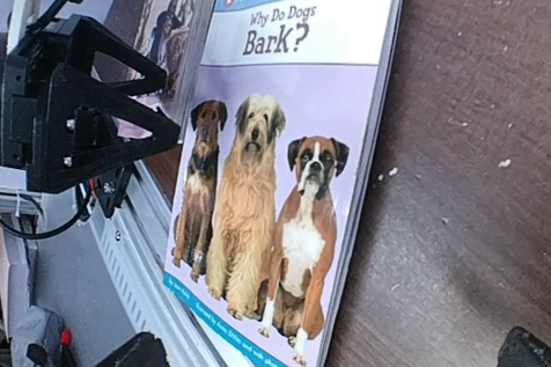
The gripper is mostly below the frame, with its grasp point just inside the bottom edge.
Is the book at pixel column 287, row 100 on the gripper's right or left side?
left
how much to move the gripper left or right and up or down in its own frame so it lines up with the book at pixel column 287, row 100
22mm to the left, 29mm up
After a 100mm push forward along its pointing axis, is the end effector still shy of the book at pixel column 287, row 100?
yes
